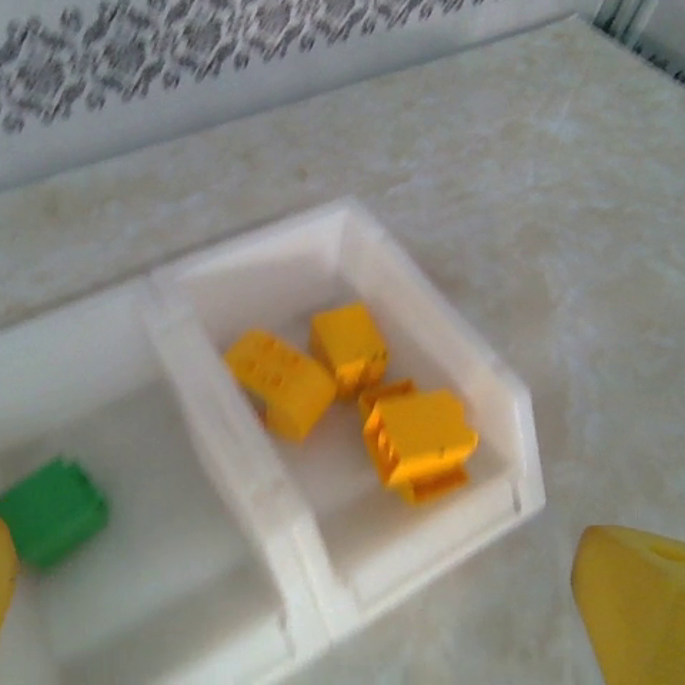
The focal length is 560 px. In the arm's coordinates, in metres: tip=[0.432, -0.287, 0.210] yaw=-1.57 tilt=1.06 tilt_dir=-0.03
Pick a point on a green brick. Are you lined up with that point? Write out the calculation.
Green brick: pixel (50, 510)
Going straight down, the gripper lands at: (270, 656)
Offset right in the image ~ -0.101 m
Offset up in the image ~ 0.059 m
Image right, in the arm's axes = (cos(yaw), sin(yaw)) = (cos(-1.57), sin(-1.57)) = (0.001, -1.000)
Image up, in the arm's axes = (-sin(yaw), cos(yaw)) = (1.000, 0.001)
Move = offset right * image right + offset up * image up = -0.101 * (0.001, -1.000) + 0.059 * (1.000, 0.001) = (0.059, 0.101) m
New position = tip + move = (0.432, -0.287) + (0.059, 0.101) = (0.491, -0.186) m
Distance to move = sqrt(0.059**2 + 0.101**2) = 0.117 m
Lined up (within 0.02 m)? 0.117 >= 0.02, so no
